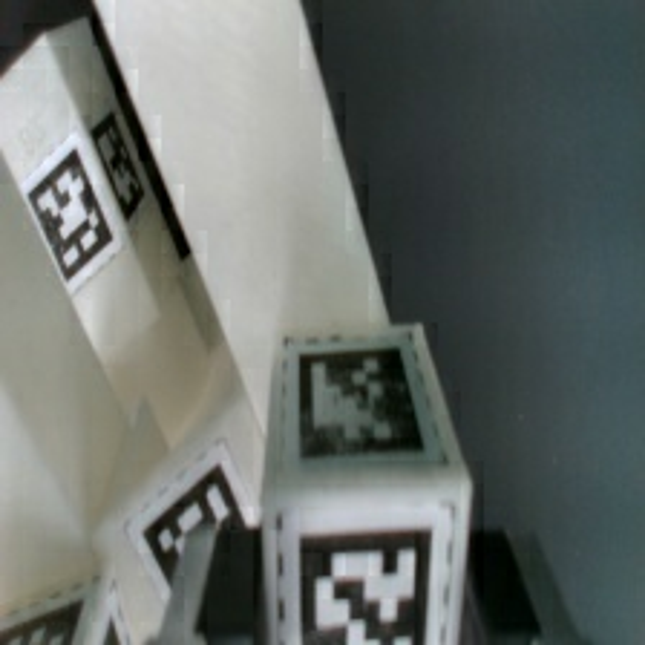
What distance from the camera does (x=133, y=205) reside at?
0.533ft

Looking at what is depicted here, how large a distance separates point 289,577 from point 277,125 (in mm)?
45

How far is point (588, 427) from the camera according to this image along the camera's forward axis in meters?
0.23

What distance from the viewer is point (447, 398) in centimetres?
22.2

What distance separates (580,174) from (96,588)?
20.5cm

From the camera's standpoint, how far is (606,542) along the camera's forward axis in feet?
0.84

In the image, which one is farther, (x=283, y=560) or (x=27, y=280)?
(x=27, y=280)

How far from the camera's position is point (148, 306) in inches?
6.23

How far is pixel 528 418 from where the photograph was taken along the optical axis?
0.23m

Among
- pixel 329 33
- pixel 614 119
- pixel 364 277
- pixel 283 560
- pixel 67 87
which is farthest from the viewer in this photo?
pixel 614 119

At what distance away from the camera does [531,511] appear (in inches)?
9.59

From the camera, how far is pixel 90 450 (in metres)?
0.11

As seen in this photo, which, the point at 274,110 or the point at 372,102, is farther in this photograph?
the point at 372,102

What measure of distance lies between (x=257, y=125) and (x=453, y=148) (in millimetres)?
132

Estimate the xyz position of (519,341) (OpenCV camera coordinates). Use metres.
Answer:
(0.093, 0.006, 0.219)

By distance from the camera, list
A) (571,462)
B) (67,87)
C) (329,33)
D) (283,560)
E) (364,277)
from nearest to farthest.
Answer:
(283,560) < (364,277) < (67,87) < (329,33) < (571,462)

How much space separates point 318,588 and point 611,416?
0.23 m

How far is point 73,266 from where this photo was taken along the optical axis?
0.15m

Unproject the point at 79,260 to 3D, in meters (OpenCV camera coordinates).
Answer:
(-0.082, -0.011, 0.150)

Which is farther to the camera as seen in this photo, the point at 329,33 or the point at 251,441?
the point at 329,33

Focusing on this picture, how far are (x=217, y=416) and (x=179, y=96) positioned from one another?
0.127 feet

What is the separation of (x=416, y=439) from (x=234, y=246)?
0.04 m

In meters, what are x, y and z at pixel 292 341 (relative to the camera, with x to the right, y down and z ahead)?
(-0.007, 0.003, 0.093)
